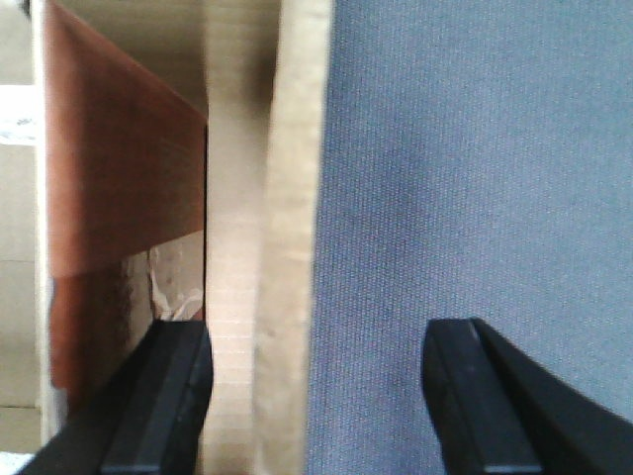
The camera is separated from the spot at [484, 204] by 27 centimeters.
In the depth comparison of the spot at [441, 200] and the spot at [145, 247], the closer one is the spot at [145, 247].
Taking depth into account, the spot at [145, 247] and the spot at [173, 348] are 5 centimeters apart.
The image puts the spot at [173, 348] at a depth of 10 centimeters.
Along the camera's viewing axis, the spot at [482, 412] is 8 centimeters out.
In this photo, of the spot at [115, 67] and the spot at [420, 342], the more distant one is the spot at [420, 342].
Taking depth into account, the spot at [484, 204] and the spot at [482, 412] are 20 centimeters apart.
